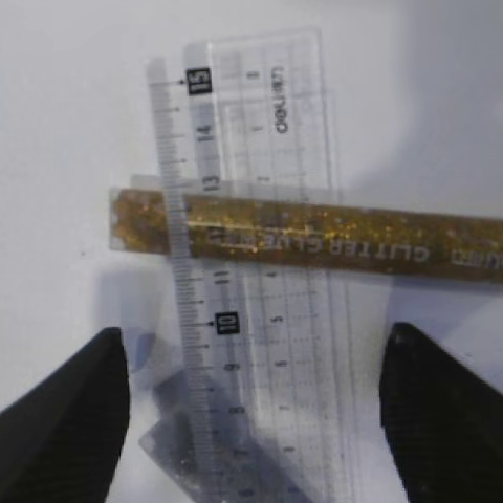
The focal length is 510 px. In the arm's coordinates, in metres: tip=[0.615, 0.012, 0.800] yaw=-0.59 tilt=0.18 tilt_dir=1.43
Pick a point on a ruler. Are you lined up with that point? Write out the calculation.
Ruler: pixel (241, 119)
Where the gripper would land: (252, 339)
Offset right in the image ~ -0.003 m
Offset up in the image ~ 0.051 m
Image right, in the arm's axes = (cos(yaw), sin(yaw)) = (cos(-0.59), sin(-0.59)) = (0.831, -0.556)
Image up, in the arm's axes = (-sin(yaw), cos(yaw)) = (0.556, 0.831)
Move = offset right * image right + offset up * image up = -0.003 * (0.831, -0.556) + 0.051 * (0.556, 0.831) = (0.026, 0.044) m
Goal = tip + move = (0.615, 0.012) + (0.026, 0.044) = (0.641, 0.056) m
Distance to move = sqrt(0.026**2 + 0.044**2) = 0.051 m
Lined up (within 0.02 m)? 0.051 >= 0.02, so no
